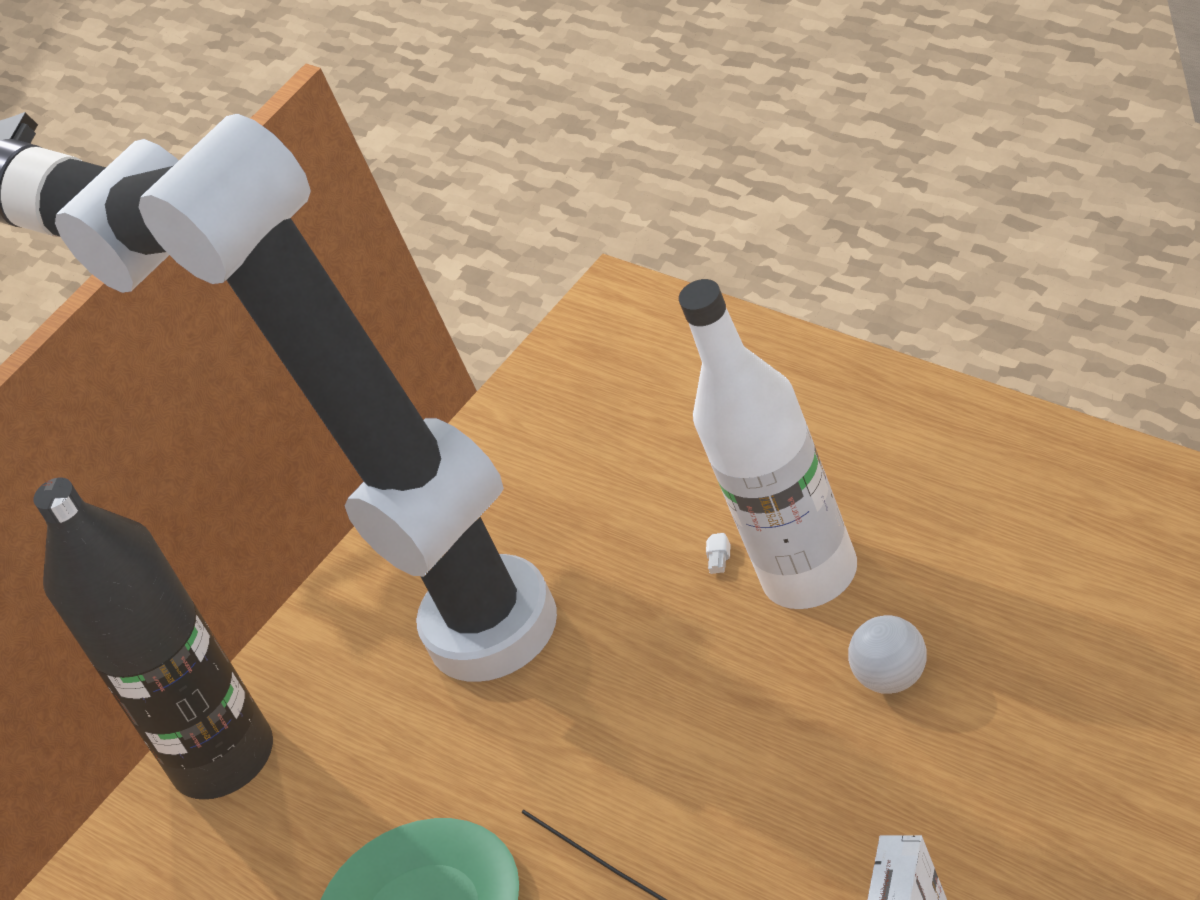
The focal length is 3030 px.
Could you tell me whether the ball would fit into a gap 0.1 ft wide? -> no
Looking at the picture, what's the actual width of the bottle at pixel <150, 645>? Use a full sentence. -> The real width of the bottle at pixel <150, 645> is roughly 0.3 ft.
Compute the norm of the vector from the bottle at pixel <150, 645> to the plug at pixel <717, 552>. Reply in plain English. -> Straight-line distance, the bottle at pixel <150, 645> to the plug at pixel <717, 552>: 1.5 ft.
